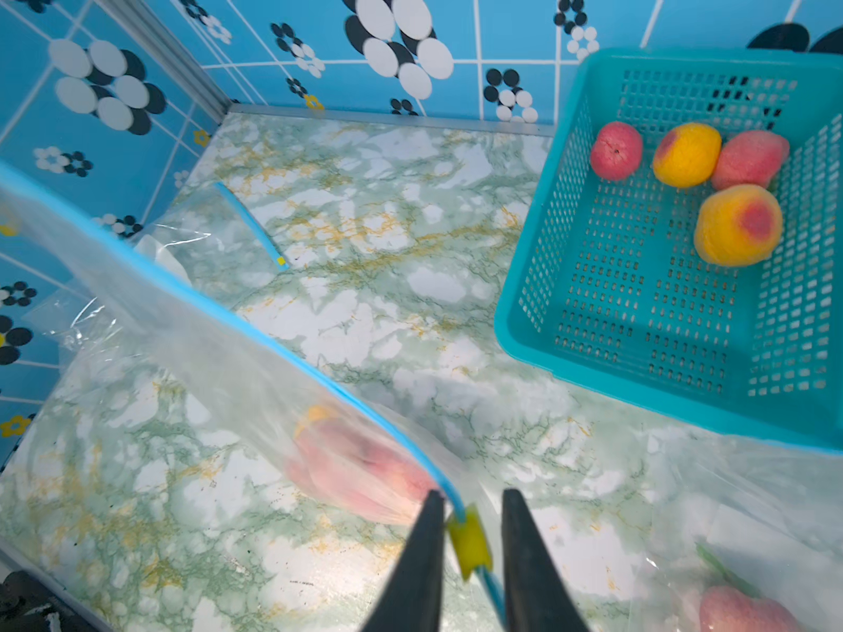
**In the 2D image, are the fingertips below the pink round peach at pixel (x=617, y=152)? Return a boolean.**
true

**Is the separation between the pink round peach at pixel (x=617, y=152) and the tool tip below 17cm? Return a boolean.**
false

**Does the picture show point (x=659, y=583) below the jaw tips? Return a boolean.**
true

